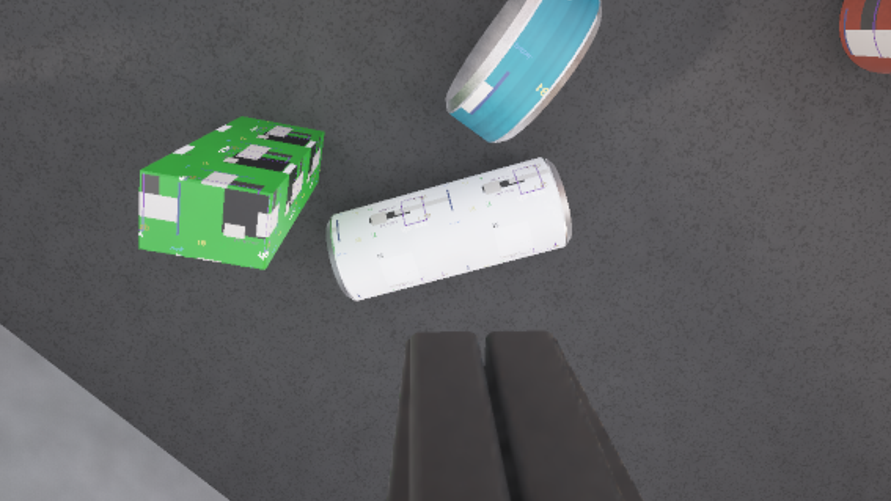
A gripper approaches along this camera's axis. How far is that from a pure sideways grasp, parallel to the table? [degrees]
roughly 69°
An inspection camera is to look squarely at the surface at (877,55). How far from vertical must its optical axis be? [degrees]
roughly 90°
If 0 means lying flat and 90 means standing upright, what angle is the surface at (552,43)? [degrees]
roughly 14°
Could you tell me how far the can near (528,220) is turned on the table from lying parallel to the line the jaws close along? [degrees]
roughly 15°
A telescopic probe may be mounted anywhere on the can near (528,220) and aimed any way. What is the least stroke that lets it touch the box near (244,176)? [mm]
roughly 18 millimeters
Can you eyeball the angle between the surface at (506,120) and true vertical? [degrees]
roughly 50°
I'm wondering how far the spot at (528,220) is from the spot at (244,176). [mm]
roughly 154 millimeters
